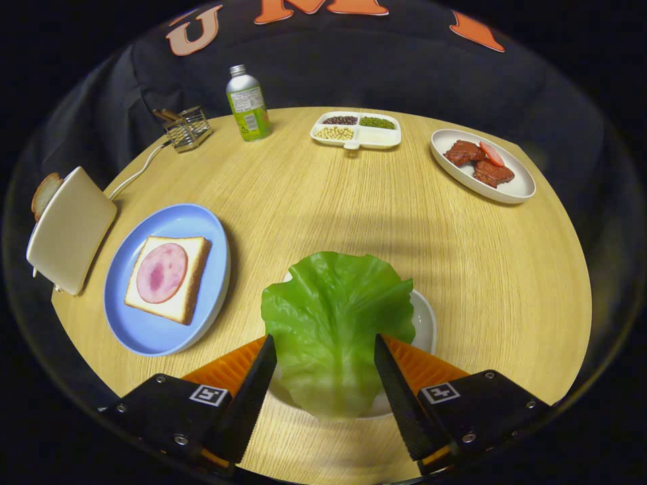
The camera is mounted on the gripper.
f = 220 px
(1) If you measured from the camera, would pixel (x=149, y=302) or pixel (x=368, y=354) be closer?
Solution: Pixel (x=368, y=354), I think.
(2) Which is at a greater distance from the camera, pixel (x=271, y=157) or the lettuce @ (x=337, y=323)?
Solution: Pixel (x=271, y=157) is more distant.
(3) For pixel (x=440, y=353) and pixel (x=296, y=389), whose distance to the camera is larger?
Solution: Pixel (x=440, y=353), by depth.
